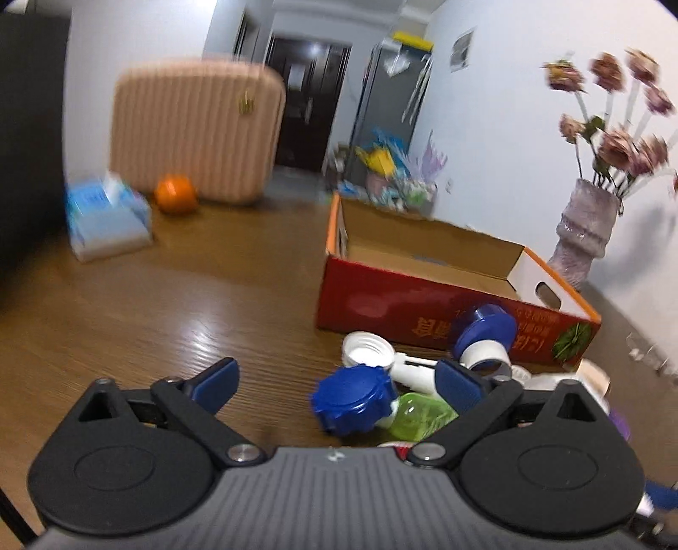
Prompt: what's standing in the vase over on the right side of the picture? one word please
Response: flowers

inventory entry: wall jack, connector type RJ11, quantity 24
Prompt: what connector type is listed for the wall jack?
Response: RJ11

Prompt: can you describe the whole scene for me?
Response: a robot gripper is reaching over a brown table with a pile of bottles and caps right in front of it. behind the pile there's an open red carton, with a vase to the right and a ribbed pink case further back on the left. past the table you can see white walls and a dark door.

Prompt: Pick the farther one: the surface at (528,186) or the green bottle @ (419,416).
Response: the surface at (528,186)

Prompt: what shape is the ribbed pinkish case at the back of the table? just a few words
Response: rectangular with rounded corners

